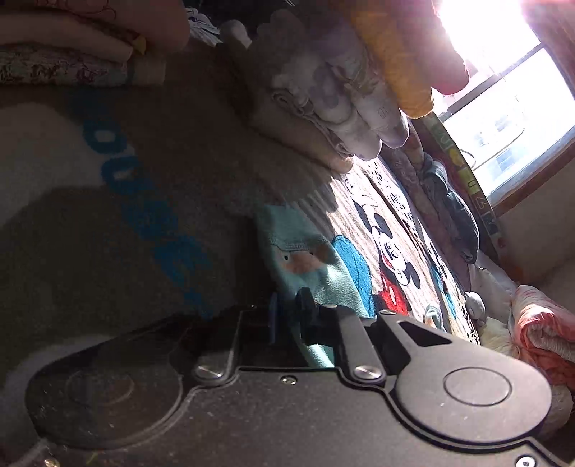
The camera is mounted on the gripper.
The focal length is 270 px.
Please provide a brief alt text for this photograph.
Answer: Gripper above fabric on a printed blanket
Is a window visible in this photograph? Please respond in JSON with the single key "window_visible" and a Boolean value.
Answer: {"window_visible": true}
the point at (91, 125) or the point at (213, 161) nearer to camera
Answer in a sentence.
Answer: When the point at (91, 125) and the point at (213, 161) are compared by distance to the camera, the closer is the point at (91, 125).
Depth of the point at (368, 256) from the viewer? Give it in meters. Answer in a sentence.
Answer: The point at (368, 256) appears at a camera distance of 0.324 m.
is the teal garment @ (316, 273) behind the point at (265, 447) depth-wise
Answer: yes
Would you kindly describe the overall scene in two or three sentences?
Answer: A dark gripper is positioned over a blanket printed with cartoon artwork, on which a piece of teal fabric lies. Folded and piled textiles are arranged along the far side of the blanket. Bright light enters through a window, leaving part of the surface in shadow.
